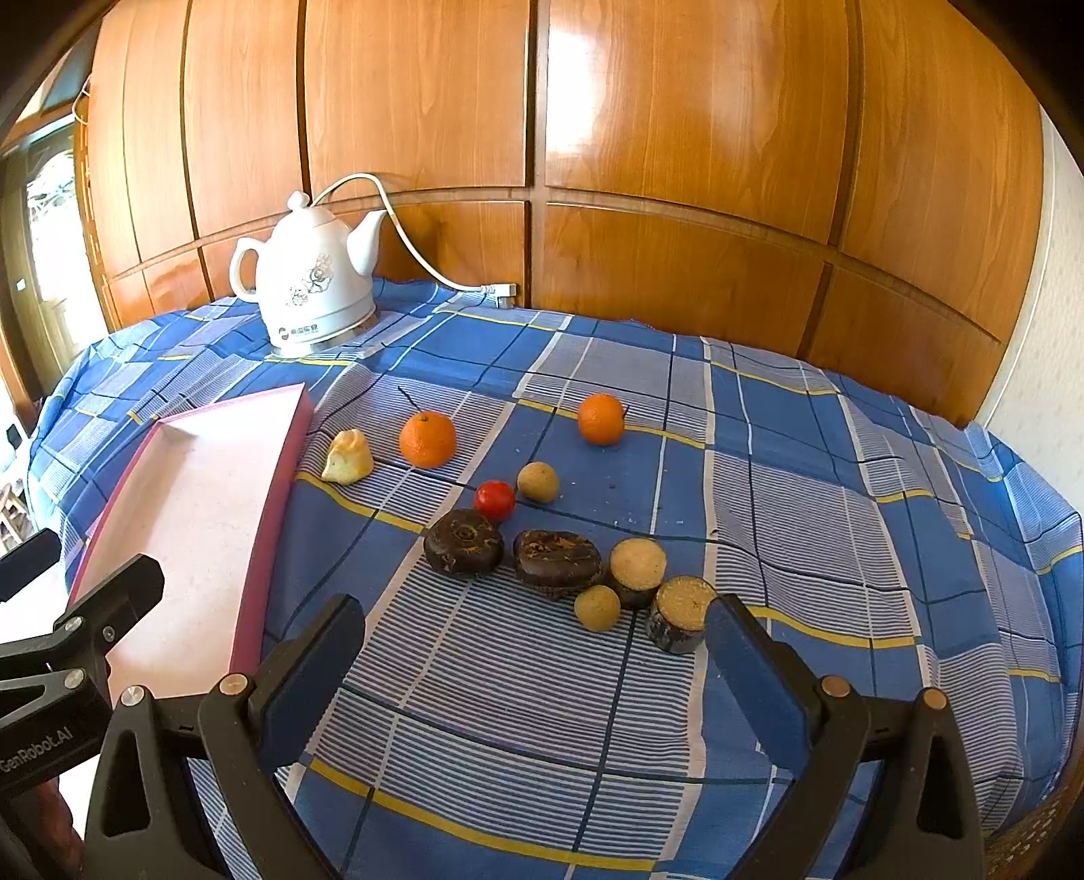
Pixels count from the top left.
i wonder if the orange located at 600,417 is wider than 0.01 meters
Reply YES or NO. YES
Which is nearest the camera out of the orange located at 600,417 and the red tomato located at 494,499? the red tomato
